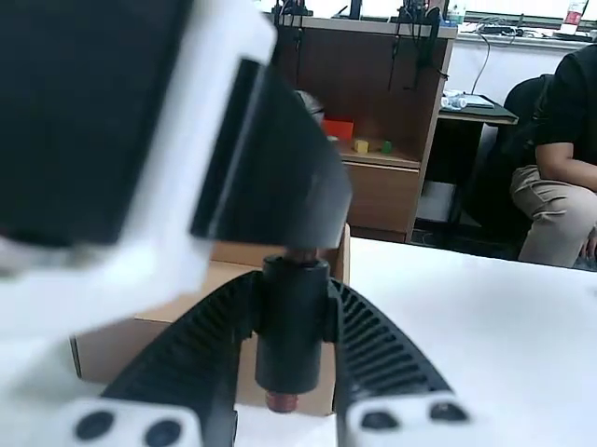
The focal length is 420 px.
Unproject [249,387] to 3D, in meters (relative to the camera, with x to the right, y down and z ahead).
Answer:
(-0.025, 0.093, 0.232)

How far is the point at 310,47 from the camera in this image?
1.206 metres

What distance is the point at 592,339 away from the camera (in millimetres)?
305

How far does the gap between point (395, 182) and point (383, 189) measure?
0.033 meters

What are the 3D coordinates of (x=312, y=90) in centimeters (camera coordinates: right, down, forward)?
(5.0, -38.2, 126.3)

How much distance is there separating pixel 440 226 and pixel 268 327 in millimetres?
1699

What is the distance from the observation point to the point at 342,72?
122.0 centimetres

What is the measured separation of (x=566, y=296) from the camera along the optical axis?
0.352m

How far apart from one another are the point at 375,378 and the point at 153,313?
0.241m

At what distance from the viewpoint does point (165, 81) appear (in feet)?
0.200

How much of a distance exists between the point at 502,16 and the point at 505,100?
13.40 inches

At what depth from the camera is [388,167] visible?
3.346 ft

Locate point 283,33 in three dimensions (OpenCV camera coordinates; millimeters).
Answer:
(-31, -475, 1089)

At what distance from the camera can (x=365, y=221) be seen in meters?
1.088

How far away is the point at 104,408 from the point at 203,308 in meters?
0.039

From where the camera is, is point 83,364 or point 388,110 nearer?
point 83,364

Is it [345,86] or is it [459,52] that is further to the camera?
[459,52]

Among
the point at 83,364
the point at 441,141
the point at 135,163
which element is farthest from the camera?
the point at 441,141

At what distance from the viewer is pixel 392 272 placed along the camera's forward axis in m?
0.368

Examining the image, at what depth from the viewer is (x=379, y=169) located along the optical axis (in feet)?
3.359

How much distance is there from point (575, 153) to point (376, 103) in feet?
1.872

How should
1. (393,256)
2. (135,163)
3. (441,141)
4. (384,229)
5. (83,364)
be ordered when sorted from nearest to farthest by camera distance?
(135,163)
(83,364)
(393,256)
(384,229)
(441,141)

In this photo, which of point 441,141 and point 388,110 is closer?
point 388,110
